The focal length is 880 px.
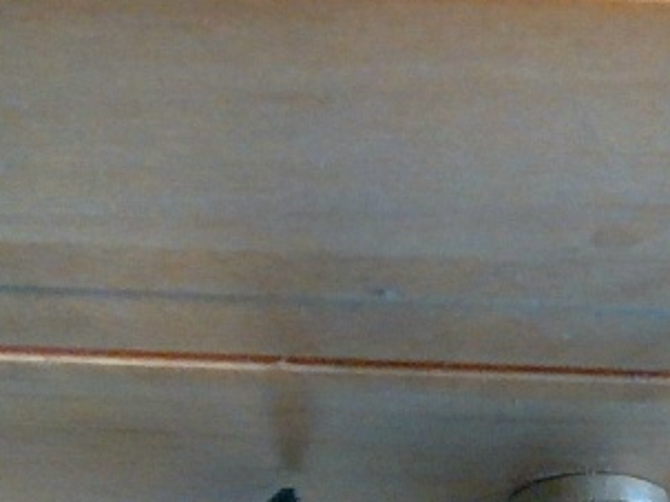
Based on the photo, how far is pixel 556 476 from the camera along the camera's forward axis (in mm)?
96

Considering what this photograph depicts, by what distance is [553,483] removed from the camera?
9.5 cm

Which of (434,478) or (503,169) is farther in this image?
(434,478)

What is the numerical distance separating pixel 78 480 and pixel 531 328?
5.8cm

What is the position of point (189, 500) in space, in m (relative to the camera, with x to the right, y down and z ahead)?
(-0.017, 0.030, 0.107)

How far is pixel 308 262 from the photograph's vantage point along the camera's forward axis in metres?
0.066

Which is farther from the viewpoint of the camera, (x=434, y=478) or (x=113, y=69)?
(x=434, y=478)

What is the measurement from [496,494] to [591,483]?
12 millimetres

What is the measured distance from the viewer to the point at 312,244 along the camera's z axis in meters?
0.065

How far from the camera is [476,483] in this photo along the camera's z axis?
9.9 centimetres

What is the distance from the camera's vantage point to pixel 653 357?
7.4 centimetres

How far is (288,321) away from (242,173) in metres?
0.017

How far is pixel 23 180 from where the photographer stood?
0.207 ft

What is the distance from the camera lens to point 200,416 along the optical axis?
0.088 m

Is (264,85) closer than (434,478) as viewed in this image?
Yes

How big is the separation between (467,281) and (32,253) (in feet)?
0.107

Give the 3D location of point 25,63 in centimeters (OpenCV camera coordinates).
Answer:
(-1.9, -1.1, 5.7)

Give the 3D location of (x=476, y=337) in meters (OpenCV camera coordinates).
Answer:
(0.012, 0.007, 0.073)

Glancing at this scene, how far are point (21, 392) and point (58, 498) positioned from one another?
2.8 centimetres

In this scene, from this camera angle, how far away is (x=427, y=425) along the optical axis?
0.287 ft

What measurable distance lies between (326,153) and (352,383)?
3.0cm
